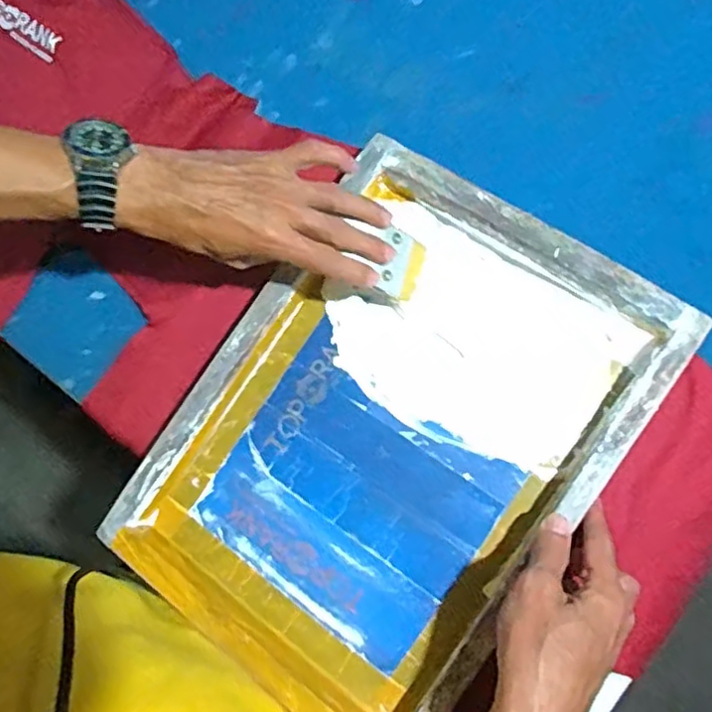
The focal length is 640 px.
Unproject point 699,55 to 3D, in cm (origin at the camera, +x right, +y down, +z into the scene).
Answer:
(28.6, -25.2, 54.2)

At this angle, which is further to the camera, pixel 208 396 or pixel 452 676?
pixel 208 396

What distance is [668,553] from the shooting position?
0.467 meters

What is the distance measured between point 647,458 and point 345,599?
0.251 m

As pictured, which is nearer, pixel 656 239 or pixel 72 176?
pixel 72 176

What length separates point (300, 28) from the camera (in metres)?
0.615

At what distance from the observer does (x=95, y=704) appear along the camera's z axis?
0.290m

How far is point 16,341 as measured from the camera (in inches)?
23.17

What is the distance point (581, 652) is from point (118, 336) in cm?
44.5

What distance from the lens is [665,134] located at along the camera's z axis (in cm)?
53.3

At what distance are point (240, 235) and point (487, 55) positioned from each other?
30.7 cm

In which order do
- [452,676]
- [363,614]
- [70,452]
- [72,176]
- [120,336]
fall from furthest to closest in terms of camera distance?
[70,452] → [120,336] → [363,614] → [452,676] → [72,176]

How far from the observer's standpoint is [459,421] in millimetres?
510

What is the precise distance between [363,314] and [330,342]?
37 mm

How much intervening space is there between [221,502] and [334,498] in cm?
9.7

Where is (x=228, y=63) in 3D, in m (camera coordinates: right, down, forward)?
(-0.126, -0.289, 0.620)

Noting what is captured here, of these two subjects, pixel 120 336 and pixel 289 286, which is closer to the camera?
pixel 289 286

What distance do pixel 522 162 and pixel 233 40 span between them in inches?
12.23

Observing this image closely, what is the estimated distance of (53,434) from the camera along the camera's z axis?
5.044 ft

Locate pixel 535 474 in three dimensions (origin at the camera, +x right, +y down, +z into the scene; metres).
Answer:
(0.137, 0.090, 0.495)

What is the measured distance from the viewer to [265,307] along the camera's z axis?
51.3 centimetres

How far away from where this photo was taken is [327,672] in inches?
19.11

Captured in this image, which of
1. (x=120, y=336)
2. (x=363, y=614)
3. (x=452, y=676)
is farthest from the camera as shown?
(x=120, y=336)
